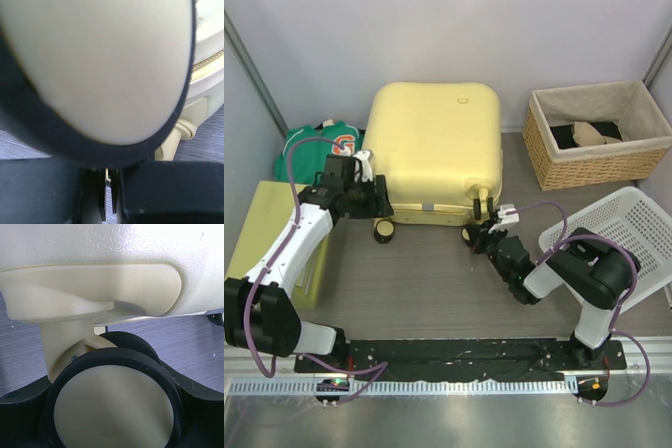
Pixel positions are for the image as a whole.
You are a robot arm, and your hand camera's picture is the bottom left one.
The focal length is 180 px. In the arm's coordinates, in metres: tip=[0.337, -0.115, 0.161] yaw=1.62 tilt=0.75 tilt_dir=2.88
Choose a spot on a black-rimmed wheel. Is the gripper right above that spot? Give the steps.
Black-rimmed wheel: pixel (113, 408)
Going straight down, the gripper lands at: (91, 333)
Error right in the picture ≈ -0.021 m (measured in the arm's xy plane; from this camera angle, the point appears right of the landing spot)
Error up in the picture ≈ 0.002 m
Picture right, in the arm's axes = (cos(yaw), sin(yaw)) = (cos(1.62), sin(1.62)) = (-0.049, 0.999)
Picture up, in the arm's axes = (-sin(yaw), cos(yaw)) = (-0.999, -0.049)
Move = error right * picture right + error up * picture up = -0.021 * (-0.049, 0.999) + 0.002 * (-0.999, -0.049) = (-0.001, -0.021) m
Goal = tip + move = (0.337, -0.115) + (-0.001, -0.021) = (0.336, -0.136) m
Length of the move = sqrt((-0.001)^2 + (-0.021)^2) = 0.021 m
Lined up (within 0.02 m)? 0.021 >= 0.02, so no
